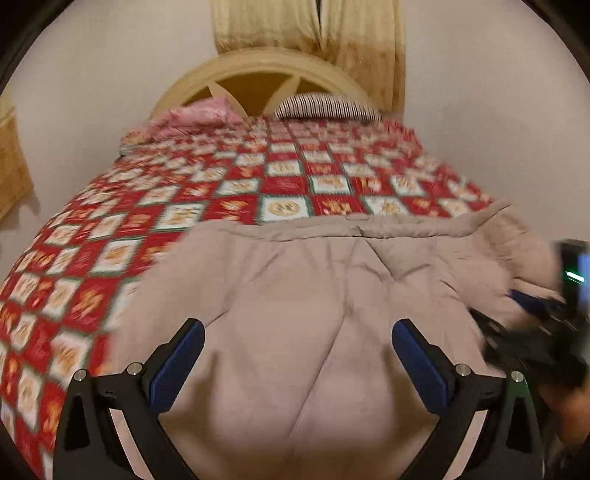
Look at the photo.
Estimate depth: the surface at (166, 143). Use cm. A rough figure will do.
87 cm
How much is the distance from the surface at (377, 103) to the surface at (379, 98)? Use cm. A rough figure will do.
5 cm
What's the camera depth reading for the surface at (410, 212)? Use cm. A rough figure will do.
36 cm
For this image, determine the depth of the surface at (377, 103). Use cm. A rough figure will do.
134 cm
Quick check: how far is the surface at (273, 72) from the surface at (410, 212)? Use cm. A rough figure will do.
144 cm
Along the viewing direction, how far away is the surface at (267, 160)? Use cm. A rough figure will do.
54 cm
